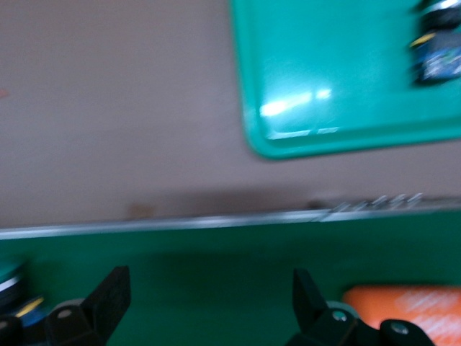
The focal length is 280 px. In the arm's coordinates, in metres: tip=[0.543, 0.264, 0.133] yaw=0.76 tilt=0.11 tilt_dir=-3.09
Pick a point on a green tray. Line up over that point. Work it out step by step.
Green tray: at (327, 77)
Spot straight below the gripper: (225, 241)
Gap right in the image ≈ 0.100 m
Gap up in the image ≈ 0.152 m
Image right, in the arm's axes = (cos(yaw), sin(yaw)) = (cos(0.76), sin(0.76)) = (0.725, 0.689)
Image up, in the arm's axes = (-sin(yaw), cos(yaw)) = (-0.689, 0.725)
Move = gap right × image right + gap up × image up = 0.100 × (0.725, 0.689) + 0.152 × (-0.689, 0.725) = (-0.032, 0.179) m
Goal = tip + move = (0.543, 0.264) + (-0.032, 0.179) = (0.511, 0.443) m
Distance to move = √((-0.032)² + 0.179²) = 0.182 m
Lined up before moving (within 0.02 m)? 0.182 ≥ 0.02, so no
